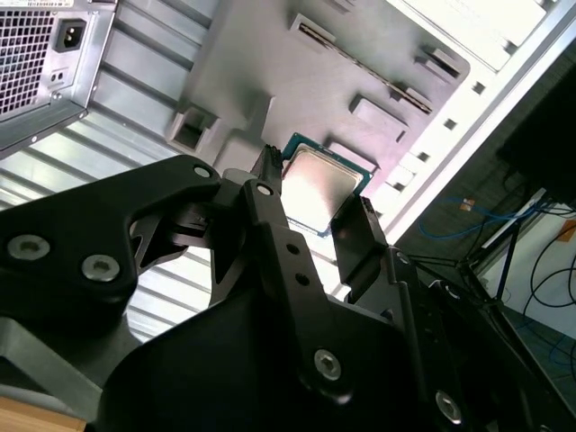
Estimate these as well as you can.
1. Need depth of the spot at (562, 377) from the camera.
68.6 inches
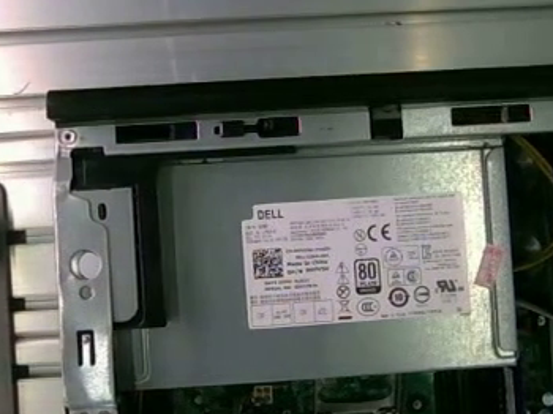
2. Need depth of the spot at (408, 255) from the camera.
8.8 inches
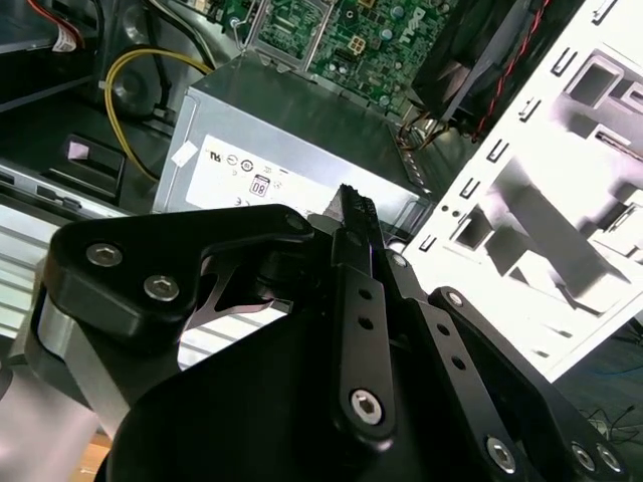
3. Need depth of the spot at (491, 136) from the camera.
7.3 inches
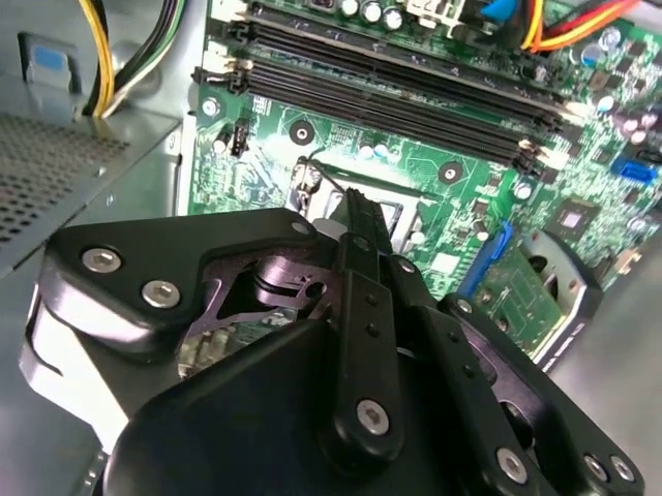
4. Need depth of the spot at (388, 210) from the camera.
8.2 inches
